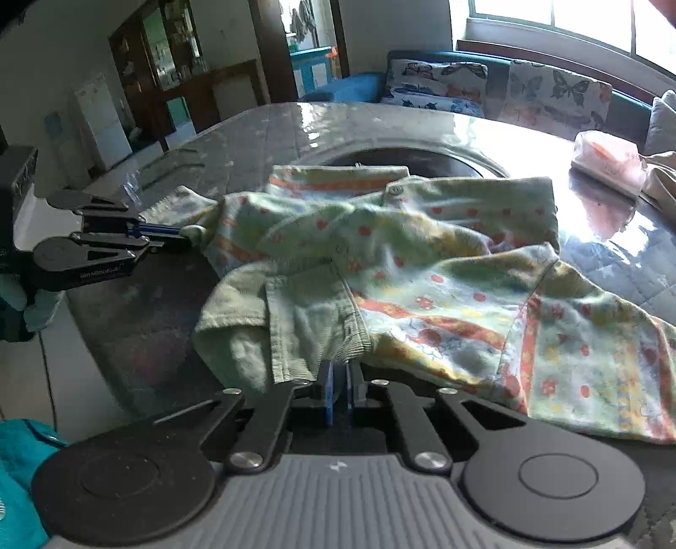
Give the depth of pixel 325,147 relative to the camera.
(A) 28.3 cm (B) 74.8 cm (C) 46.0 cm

C

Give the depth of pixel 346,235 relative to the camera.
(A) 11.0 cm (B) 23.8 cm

B

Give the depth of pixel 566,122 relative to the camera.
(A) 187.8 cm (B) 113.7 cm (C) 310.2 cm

B

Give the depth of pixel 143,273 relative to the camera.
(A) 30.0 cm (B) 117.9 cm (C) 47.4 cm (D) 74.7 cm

A

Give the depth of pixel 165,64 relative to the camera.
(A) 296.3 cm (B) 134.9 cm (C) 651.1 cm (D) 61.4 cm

A

